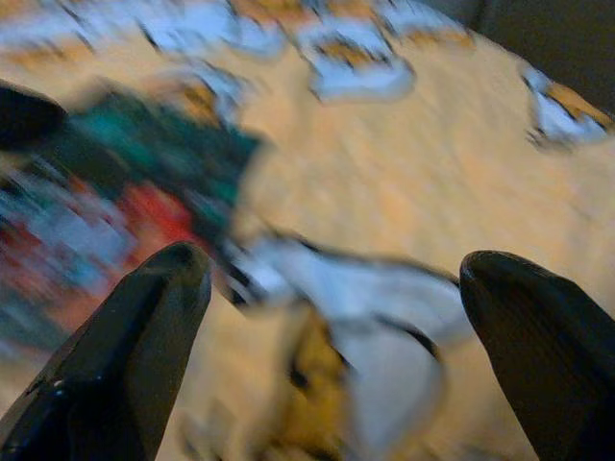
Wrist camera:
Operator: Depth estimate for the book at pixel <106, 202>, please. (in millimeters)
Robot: Maybe 225mm.
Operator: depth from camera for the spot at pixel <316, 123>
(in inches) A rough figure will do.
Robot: It's 13in away.
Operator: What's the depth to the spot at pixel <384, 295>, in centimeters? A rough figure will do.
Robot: It's 24cm away.
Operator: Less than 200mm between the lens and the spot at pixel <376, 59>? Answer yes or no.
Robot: no
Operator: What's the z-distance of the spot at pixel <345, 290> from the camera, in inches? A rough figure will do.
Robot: The camera is 9in from the spot at pixel <345, 290>.
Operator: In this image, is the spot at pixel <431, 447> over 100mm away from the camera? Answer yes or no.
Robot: yes
